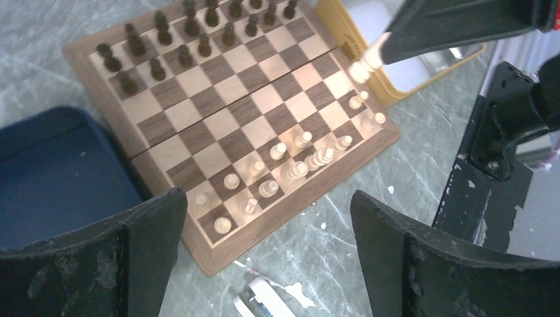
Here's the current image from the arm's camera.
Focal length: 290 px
Estimate the camera's range to the point at [232, 64]. (Unit: centimeters)
=> The camera is 33.5 cm from the point at [232, 64].
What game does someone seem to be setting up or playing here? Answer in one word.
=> Chess
Tell me the distance from the viewpoint to the point at [186, 91]. (Unit: centimeters)
=> Maybe 31.6 cm.
Would you say the point at [147, 269] lies more than 20 cm from where the camera is? (yes/no)
=> no
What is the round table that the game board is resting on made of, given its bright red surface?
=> The surface is speckled grey, not red.
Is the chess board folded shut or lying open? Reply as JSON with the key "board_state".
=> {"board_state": "open"}
What is the distance between the camera and the checkered board at [218, 132]? (Unit: centimeters)
=> Roughly 31.3 cm from the viewpoint.
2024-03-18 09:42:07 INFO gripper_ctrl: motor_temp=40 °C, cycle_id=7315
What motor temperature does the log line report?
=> The log line reports a motor temperature of 40 °C.
